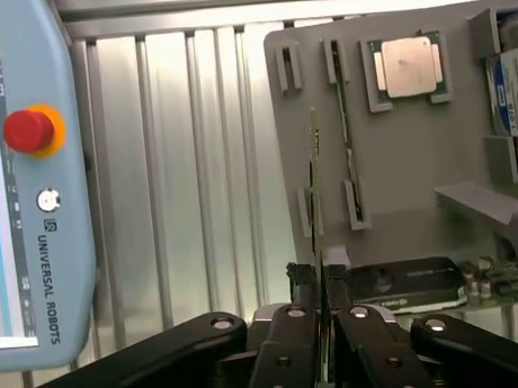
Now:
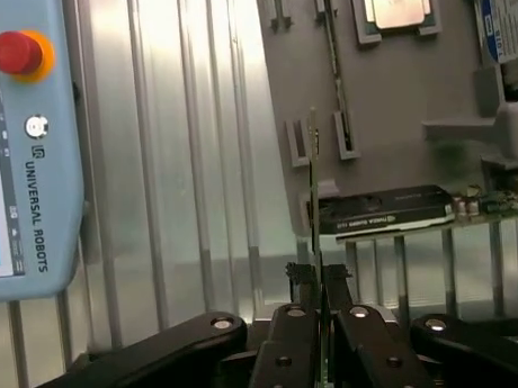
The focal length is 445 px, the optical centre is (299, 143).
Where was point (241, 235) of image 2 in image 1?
[251, 296]
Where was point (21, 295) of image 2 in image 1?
[34, 365]
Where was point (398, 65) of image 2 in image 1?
[409, 131]
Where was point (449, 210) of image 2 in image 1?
[462, 293]
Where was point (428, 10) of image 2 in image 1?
[440, 79]
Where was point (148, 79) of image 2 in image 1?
[158, 144]
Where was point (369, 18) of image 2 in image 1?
[381, 86]
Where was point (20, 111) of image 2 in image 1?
[33, 185]
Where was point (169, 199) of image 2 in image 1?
[180, 263]
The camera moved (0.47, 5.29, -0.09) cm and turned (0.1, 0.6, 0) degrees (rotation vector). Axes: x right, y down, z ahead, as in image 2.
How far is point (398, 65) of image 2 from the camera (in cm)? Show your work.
Match in image 1: (409, 131)
Lens distortion: small
Corrected for the turn = (409, 131) rotated by (-0.1, -0.6, 0) degrees = (404, 132)
Parallax in y = 132 - 65 = 67 px
Pixels from centre = 132 - 143 = -11 px
Depth = (focal length × move down - pixels from centre × move ahead) / parallax = (445 × 5.29 - (-11) × (-0.09)) / 67 = (2354.05 - 0.99) / 67 = 2353.06 / 67 = 35.1 cm
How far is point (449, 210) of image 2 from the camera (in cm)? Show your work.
Match in image 1: (462, 293)
Lens distortion: small
Corrected for the turn = (462, 293) rotated by (-0.1, -0.6, 0) degrees = (457, 293)
Parallax in y = 293 - 210 = 83 px
Pixels from centre = 293 - 143 = 150 px
Depth = (focal length × move down - pixels from centre × move ahead) / parallax = (445 × 5.29 - 150 × (-0.09)) / 83 = (2354.05 - (-13.5)) / 83 = 2367.55 / 83 = 28.5 cm
